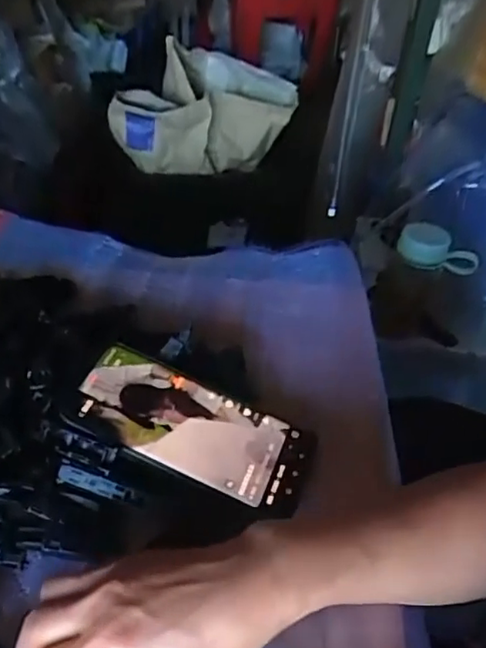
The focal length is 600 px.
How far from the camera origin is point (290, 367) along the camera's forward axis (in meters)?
0.505

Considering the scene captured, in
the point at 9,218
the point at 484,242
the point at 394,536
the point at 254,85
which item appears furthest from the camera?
the point at 254,85

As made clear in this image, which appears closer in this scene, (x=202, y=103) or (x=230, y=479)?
(x=230, y=479)

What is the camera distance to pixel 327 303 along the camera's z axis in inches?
22.41

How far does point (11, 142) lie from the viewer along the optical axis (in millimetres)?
1194

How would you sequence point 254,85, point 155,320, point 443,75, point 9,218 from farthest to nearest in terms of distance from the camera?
point 254,85 > point 443,75 > point 9,218 > point 155,320

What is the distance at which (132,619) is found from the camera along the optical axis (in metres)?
0.245

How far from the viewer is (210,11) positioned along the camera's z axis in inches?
99.39

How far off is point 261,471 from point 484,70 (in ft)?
2.045

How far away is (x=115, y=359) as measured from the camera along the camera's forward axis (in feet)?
1.361

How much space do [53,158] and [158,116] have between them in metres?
0.374

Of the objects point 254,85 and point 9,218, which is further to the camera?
point 254,85

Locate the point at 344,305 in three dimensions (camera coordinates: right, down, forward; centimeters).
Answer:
(9.0, -1.3, 56.6)

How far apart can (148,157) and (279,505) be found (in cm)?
89.4

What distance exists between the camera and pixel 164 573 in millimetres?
264

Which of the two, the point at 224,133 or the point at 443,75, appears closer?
the point at 443,75

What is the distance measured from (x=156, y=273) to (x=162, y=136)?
583mm

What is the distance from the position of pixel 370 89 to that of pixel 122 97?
0.417 m

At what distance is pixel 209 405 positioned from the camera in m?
0.412

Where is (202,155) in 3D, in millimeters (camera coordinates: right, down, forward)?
(-81, -304, 1182)

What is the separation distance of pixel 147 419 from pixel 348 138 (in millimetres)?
982

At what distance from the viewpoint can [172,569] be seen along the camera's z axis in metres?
0.267

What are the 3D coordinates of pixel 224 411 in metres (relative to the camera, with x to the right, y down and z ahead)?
(-0.013, 0.061, 0.412)
